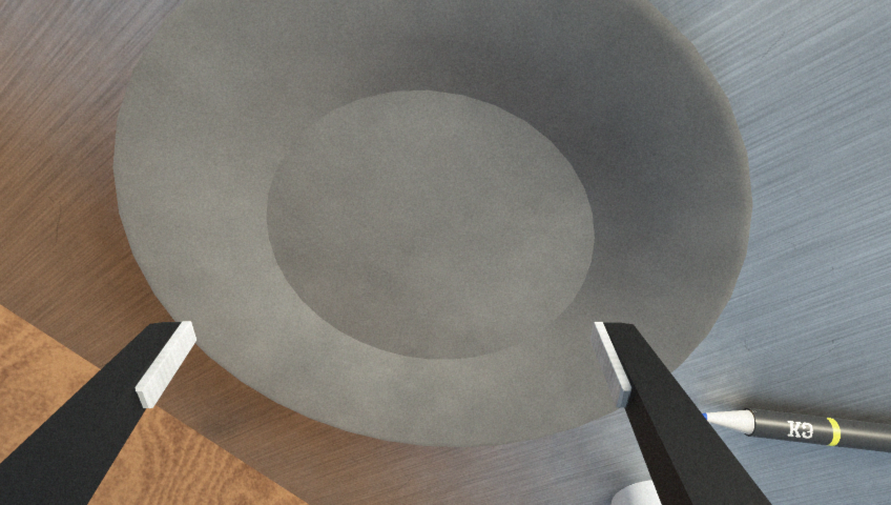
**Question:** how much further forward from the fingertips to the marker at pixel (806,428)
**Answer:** 8.7 cm.

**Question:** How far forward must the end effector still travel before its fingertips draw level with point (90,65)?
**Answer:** 10.4 cm.

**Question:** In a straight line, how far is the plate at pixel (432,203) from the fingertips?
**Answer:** 9.7 cm.

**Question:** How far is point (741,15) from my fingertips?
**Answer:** 14.2 cm.

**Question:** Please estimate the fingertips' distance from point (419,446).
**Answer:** 22.4 cm.

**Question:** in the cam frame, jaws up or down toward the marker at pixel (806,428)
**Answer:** Down.

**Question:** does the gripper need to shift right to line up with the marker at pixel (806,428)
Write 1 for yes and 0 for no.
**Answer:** 1

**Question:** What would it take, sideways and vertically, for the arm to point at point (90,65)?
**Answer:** Left by 11.4 cm / up by 3.7 cm.

